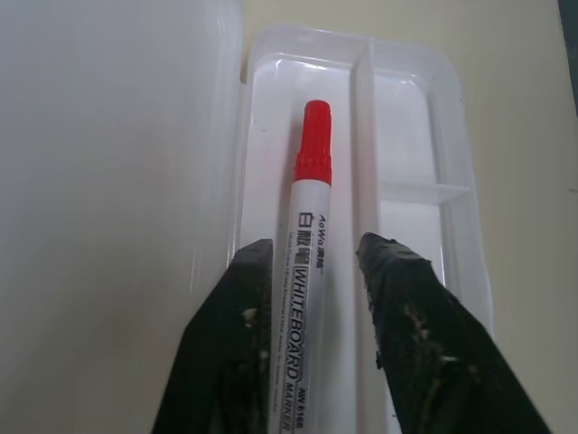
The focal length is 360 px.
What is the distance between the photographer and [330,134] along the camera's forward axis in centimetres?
13.6

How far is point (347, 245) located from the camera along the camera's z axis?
13.1 cm

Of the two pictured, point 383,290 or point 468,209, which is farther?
point 468,209

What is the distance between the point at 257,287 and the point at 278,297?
0.058 m

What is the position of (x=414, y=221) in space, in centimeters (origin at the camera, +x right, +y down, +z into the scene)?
(4.8, 0.1, 13.9)

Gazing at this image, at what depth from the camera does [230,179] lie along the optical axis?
5.24 inches

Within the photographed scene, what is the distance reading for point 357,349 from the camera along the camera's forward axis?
119mm

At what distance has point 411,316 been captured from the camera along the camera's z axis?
68 mm

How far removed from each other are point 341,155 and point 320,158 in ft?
0.074

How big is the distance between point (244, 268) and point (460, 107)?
0.426 feet

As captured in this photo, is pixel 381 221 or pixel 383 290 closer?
pixel 383 290

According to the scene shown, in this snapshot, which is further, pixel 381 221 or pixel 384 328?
pixel 381 221

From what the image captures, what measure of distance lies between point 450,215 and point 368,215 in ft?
0.120

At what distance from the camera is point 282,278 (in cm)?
13.1

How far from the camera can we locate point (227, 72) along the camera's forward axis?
0.486 feet

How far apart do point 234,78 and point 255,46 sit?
1.9 centimetres

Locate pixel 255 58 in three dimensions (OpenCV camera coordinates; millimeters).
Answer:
(-15, -69, 152)

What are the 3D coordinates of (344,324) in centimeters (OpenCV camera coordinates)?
(1.8, 3.5, 12.0)

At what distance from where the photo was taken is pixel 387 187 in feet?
0.446

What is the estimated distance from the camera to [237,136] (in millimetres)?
139

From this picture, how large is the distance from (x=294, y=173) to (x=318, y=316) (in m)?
0.050
